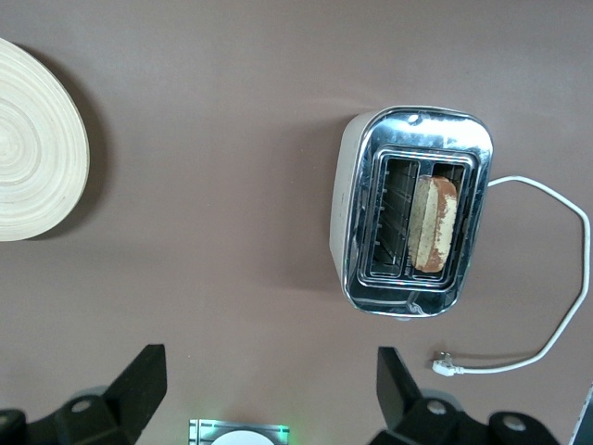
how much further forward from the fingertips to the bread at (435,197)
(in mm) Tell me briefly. 221 mm or so.
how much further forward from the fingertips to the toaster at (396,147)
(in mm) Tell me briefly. 240 mm or so.
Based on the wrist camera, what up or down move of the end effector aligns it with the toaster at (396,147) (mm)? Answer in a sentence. Moving 116 mm up aligns it.
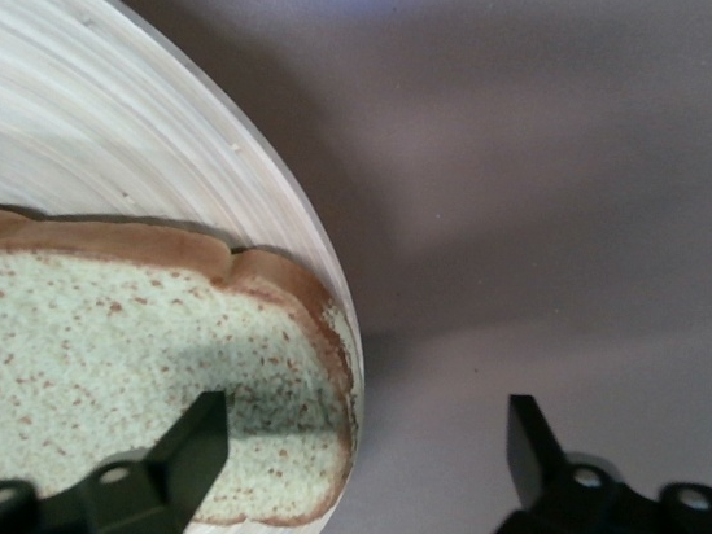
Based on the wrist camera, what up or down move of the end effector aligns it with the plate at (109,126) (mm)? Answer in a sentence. Moving 89 mm up aligns it.
